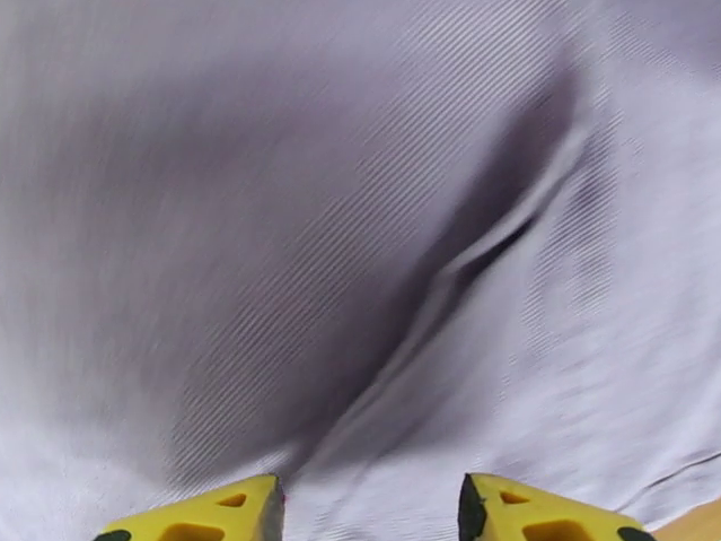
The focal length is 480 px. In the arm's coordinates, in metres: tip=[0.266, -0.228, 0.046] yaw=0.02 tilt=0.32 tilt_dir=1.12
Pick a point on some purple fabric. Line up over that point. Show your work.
Purple fabric: at (374, 200)
Going straight down, the gripper lands at: (371, 417)
Gap right in the image ≈ 0.000 m
Gap up in the image ≈ 0.056 m
Image right, in the arm's axes = (cos(yaw), sin(yaw)) = (cos(0.02), sin(0.02)) = (1.000, 0.020)
Image up, in the arm's axes = (-sin(yaw), cos(yaw)) = (-0.020, 1.000)
Move = gap right × image right + gap up × image up = 0.000 × (1.000, 0.020) + 0.056 × (-0.020, 1.000) = (-0.001, 0.056) m
Goal = tip + move = (0.266, -0.228) + (-0.001, 0.056) = (0.265, -0.172) m
Length of the move = √((-0.001)² + 0.056²) = 0.056 m
Already lined up (within 0.02 m)? 0.056 ≥ 0.02, so no
